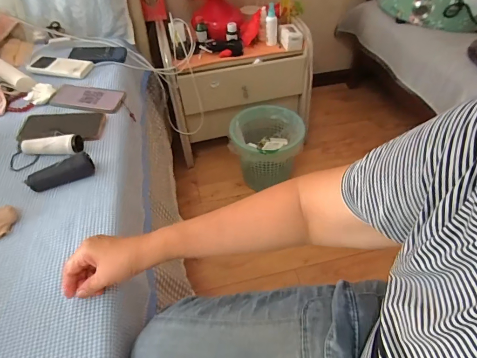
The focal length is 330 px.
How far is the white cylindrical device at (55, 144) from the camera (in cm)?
64.7
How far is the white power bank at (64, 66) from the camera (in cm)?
85.1
